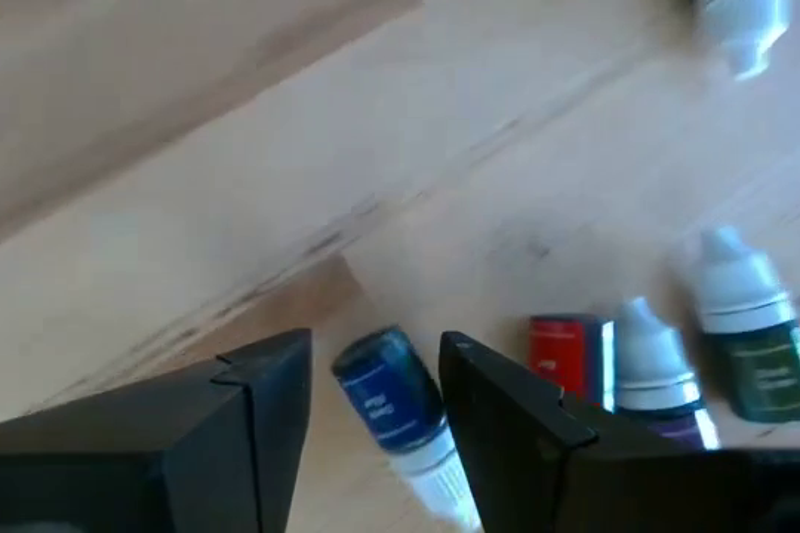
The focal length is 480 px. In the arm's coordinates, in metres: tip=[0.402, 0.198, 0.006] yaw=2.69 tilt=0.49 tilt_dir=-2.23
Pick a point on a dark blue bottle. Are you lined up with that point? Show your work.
Dark blue bottle: pixel (385, 393)
Where the gripper would land: (384, 348)
Error right in the picture ≈ -0.001 m
Error up in the picture ≈ -0.009 m
Picture right, in the arm's axes = (cos(yaw), sin(yaw)) = (cos(2.69), sin(2.69)) = (-0.900, 0.436)
Picture up, in the arm's axes = (-sin(yaw), cos(yaw)) = (-0.436, -0.900)
Move = error right × picture right + error up × picture up = -0.001 × (-0.900, 0.436) + (-0.009) × (-0.436, -0.900) = (0.005, 0.008) m
Target = tip + move = (0.402, 0.198) + (0.005, 0.008) = (0.407, 0.206) m
Distance to move = √(0.005² + 0.008²) = 0.009 m
Lined up (within 0.02 m)? 0.009 < 0.02, so yes
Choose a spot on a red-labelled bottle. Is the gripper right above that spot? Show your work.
Red-labelled bottle: pixel (572, 356)
Where the gripper would land: (384, 348)
Error right in the picture ≈ 0.043 m
Error up in the picture ≈ -0.002 m
Picture right, in the arm's axes = (cos(yaw), sin(yaw)) = (cos(2.69), sin(2.69)) = (-0.900, 0.436)
Picture up, in the arm's axes = (-sin(yaw), cos(yaw)) = (-0.436, -0.900)
Move = error right × picture right + error up × picture up = 0.043 × (-0.900, 0.436) + (-0.002) × (-0.436, -0.900) = (-0.038, 0.021) m
Target = tip + move = (0.402, 0.198) + (-0.038, 0.021) = (0.364, 0.219) m
Distance to move = √((-0.038)² + 0.021²) = 0.043 m
Lined up (within 0.02 m)? 0.043 ≥ 0.02, so no
